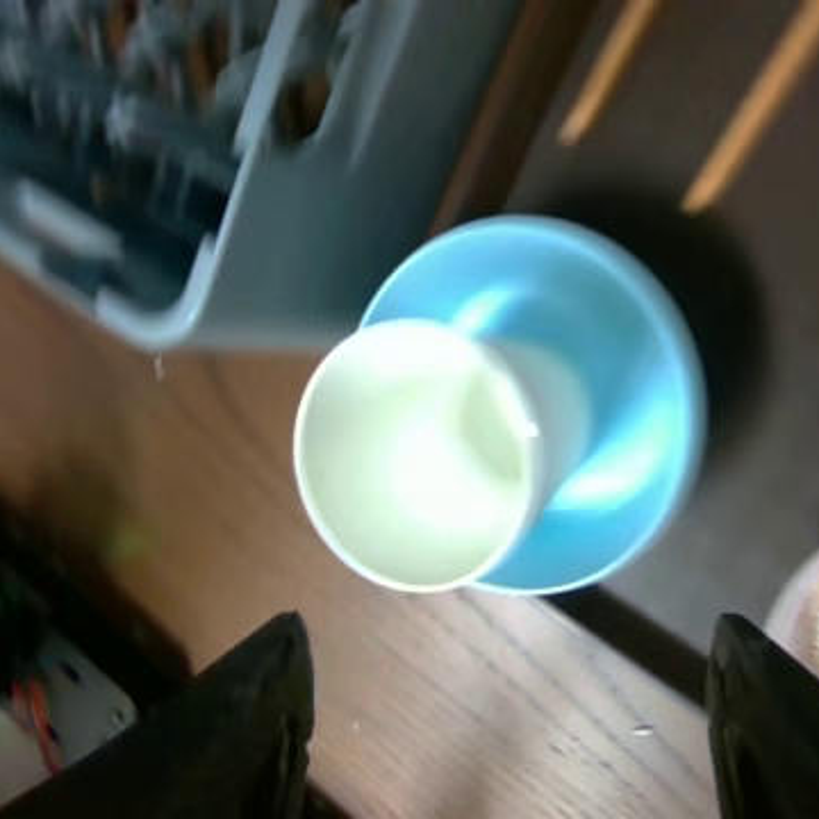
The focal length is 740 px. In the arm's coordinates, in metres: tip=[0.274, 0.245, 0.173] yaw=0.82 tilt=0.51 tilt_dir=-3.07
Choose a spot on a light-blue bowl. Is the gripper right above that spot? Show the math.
Light-blue bowl: at (519, 276)
Where the gripper would land: (673, 490)
Error right in the image ≈ -0.060 m
Error up in the image ≈ 0.066 m
Image right, in the arm's axes = (cos(yaw), sin(yaw)) = (cos(0.82), sin(0.82)) = (0.682, 0.731)
Image up, in the arm's axes = (-sin(yaw), cos(yaw)) = (-0.731, 0.682)
Move = error right × image right + error up × image up = -0.060 × (0.682, 0.731) + 0.066 × (-0.731, 0.682) = (-0.089, 0.001) m
Goal = tip + move = (0.274, 0.245) + (-0.089, 0.001) = (0.185, 0.246) m
Distance to move = √((-0.089)² + 0.001²) = 0.089 m
Lined up (within 0.02 m)? 0.089 ≥ 0.02, so no
